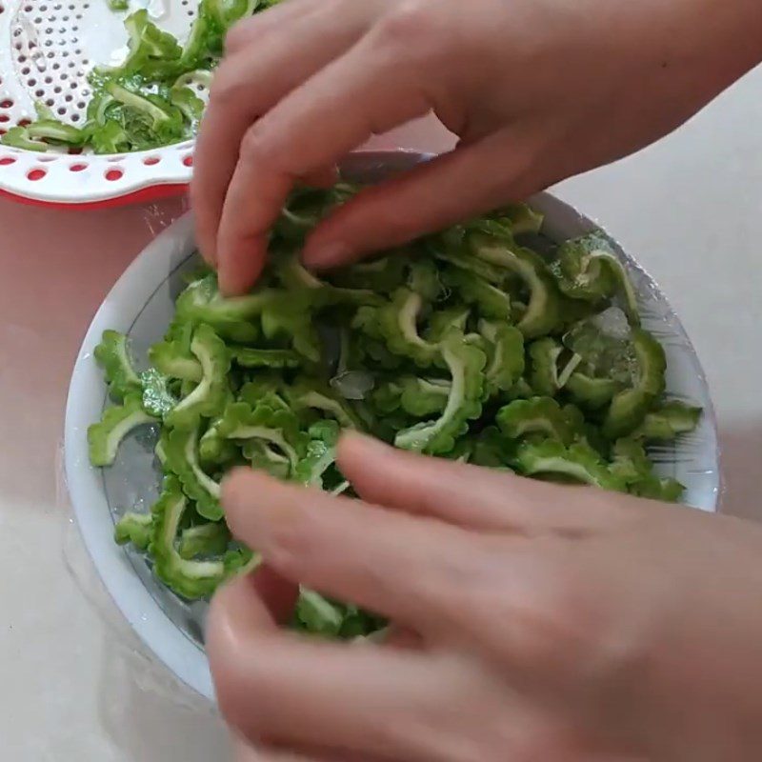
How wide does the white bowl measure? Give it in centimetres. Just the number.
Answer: 22.0
